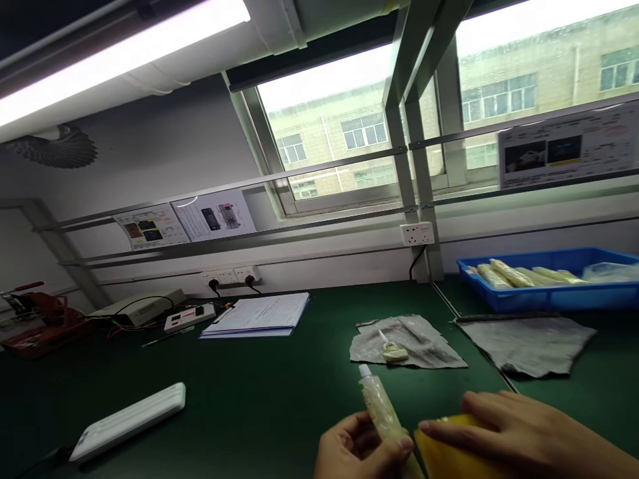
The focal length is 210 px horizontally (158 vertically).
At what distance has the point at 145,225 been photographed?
0.866 metres

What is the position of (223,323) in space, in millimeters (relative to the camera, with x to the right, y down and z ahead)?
(-317, 369, 706)

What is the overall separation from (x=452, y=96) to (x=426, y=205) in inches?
17.60

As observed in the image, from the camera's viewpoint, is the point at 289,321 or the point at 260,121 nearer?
the point at 289,321

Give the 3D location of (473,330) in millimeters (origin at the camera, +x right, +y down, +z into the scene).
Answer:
(342, 269, 439)

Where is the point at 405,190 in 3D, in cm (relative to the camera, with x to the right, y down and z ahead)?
(26.0, -19.2, 61.3)

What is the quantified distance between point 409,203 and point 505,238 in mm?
414

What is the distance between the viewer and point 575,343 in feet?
1.156

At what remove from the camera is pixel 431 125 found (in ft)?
2.346

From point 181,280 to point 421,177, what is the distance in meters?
1.119

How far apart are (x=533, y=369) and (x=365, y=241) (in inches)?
21.74

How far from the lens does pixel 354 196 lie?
80.3 cm

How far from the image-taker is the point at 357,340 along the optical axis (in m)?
0.482

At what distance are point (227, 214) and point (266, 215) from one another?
0.433 feet

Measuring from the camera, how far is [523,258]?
59.9 centimetres

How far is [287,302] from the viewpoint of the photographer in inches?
29.84

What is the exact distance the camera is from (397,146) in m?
0.572

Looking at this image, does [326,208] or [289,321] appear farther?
[326,208]

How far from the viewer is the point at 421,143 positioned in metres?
0.557

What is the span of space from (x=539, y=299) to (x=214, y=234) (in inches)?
38.42
